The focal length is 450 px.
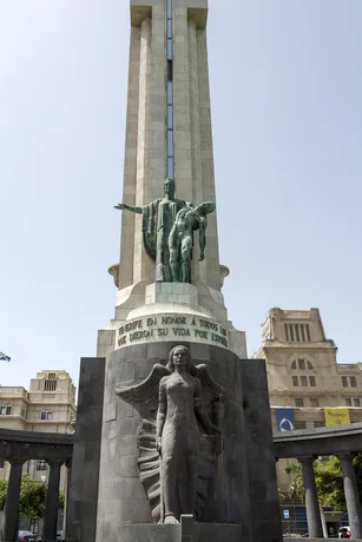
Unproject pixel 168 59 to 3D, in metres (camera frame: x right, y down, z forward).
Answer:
(-0.94, -14.96, 32.30)

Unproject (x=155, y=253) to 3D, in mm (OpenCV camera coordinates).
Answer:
(-1374, -881, 23509)

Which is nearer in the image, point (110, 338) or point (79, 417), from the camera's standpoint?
point (79, 417)

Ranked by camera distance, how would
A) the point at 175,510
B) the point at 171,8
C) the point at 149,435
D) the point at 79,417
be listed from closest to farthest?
the point at 175,510 < the point at 149,435 < the point at 79,417 < the point at 171,8

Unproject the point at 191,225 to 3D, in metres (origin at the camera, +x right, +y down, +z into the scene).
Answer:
(0.51, -2.23, 22.27)

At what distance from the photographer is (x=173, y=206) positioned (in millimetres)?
23385

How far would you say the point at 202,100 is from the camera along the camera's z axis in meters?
32.8

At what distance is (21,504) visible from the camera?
57844 mm

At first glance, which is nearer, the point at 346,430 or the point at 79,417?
the point at 79,417

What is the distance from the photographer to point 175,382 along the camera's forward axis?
14173mm

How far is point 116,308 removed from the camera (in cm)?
2279

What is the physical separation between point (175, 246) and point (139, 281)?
13.2ft

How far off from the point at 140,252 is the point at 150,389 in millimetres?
11575

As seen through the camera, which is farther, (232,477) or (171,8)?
(171,8)

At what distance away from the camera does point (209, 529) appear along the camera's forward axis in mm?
11504

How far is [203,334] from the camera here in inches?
699

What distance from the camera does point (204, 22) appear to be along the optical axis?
35584mm

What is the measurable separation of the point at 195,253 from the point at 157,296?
20.6ft

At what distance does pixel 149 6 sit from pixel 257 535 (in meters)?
35.3

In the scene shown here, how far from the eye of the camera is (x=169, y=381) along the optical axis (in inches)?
565

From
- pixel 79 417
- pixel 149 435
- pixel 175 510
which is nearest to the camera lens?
pixel 175 510

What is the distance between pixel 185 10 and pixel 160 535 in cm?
3515

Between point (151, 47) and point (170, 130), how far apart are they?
7.60 m
